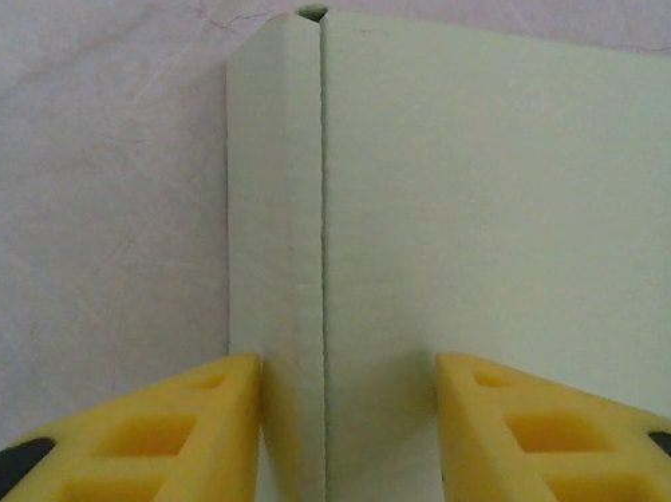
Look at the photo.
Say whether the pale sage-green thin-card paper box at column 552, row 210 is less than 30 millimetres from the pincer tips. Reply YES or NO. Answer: NO
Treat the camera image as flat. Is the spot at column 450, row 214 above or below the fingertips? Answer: above
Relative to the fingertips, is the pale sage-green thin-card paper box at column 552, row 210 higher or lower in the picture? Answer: higher
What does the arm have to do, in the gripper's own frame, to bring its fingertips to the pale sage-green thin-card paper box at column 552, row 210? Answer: right: 41 millimetres; up: 21 millimetres; forward: 23 millimetres
